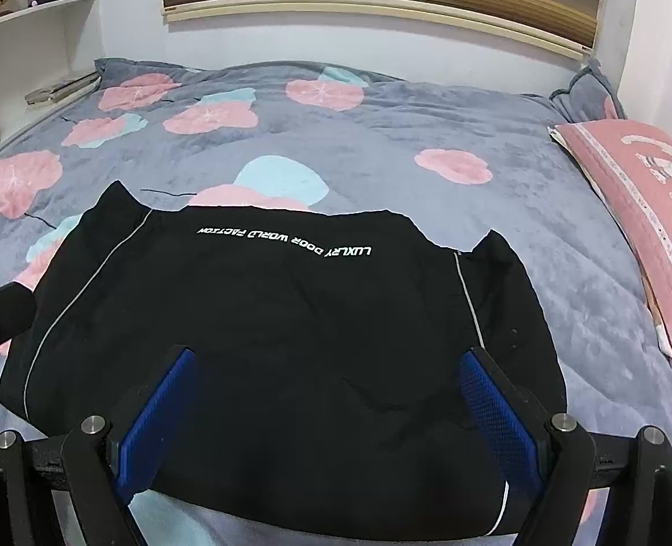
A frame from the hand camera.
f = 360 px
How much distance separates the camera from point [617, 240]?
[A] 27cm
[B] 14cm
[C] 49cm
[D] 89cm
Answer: C
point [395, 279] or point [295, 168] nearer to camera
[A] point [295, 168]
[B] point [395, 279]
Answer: B
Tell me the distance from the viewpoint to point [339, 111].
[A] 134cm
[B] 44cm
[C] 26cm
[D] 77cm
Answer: D
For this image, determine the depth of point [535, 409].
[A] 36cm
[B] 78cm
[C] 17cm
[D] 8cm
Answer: D
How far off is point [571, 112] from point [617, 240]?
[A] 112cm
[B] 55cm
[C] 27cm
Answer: B
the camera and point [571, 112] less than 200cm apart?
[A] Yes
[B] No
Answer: A
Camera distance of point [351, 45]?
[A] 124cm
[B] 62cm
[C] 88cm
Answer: C
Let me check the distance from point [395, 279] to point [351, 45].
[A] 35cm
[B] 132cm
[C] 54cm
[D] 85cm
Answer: D
